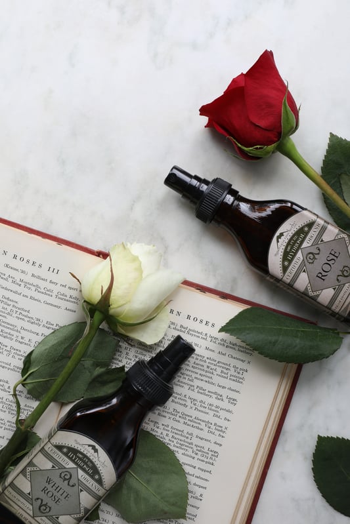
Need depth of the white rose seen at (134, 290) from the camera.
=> 0.435m from the camera.
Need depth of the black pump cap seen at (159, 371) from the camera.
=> 0.435m from the camera.
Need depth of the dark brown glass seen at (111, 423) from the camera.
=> 0.437m from the camera.
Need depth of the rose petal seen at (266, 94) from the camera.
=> 0.453m from the camera.
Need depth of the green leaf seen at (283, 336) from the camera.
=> 0.457m from the camera.
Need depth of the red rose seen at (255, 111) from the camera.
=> 0.454m from the camera.
